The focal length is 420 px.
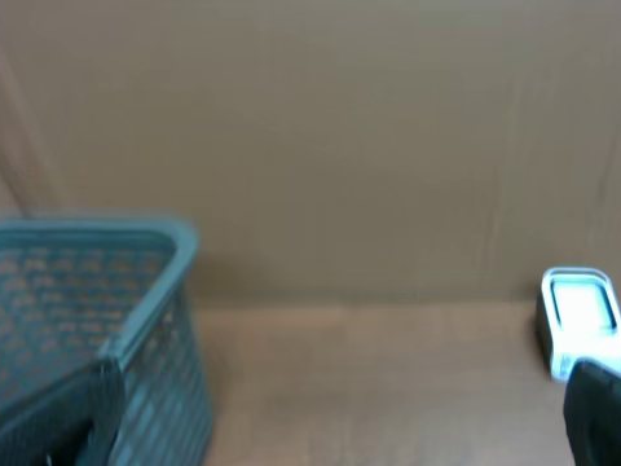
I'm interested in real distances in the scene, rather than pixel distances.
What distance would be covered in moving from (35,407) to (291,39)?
1.677 ft

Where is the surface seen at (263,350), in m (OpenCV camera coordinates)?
(-0.070, 0.176, 0.637)

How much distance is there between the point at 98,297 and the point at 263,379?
0.241m

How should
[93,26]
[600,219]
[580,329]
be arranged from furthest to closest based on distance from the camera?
[600,219] → [93,26] → [580,329]

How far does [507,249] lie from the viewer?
2.066 feet

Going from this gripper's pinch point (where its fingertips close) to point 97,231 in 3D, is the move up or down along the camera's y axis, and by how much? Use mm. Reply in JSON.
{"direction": "up", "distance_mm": 36}

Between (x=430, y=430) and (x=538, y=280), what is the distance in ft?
1.042

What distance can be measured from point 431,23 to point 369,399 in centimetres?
46.8

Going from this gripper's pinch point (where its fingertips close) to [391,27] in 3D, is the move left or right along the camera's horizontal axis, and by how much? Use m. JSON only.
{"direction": "right", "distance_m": 0.089}

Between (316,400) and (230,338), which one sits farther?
(230,338)

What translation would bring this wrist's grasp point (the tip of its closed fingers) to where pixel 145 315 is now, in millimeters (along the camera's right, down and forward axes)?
(-128, 28, 228)

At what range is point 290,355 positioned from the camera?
0.622 meters

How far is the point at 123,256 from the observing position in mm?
446

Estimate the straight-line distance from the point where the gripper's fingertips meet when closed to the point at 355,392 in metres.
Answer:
0.493

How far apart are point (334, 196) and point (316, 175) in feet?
0.137

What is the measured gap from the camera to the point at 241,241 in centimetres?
69.6

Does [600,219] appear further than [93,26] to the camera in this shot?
Yes

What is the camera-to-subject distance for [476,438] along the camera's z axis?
47.7 cm

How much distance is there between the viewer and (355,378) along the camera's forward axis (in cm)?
57.1

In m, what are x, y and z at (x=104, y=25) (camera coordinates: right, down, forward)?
(-0.255, -0.258, 0.535)

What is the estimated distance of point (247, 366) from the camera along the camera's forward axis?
61.6 cm

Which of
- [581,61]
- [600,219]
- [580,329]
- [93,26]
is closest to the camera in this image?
[581,61]

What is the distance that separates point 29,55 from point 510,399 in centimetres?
76.5

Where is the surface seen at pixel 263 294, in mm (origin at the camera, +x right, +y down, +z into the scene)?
(-81, 107, 740)

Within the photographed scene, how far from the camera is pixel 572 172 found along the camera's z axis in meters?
0.547

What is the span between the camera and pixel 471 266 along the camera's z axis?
65.6 cm
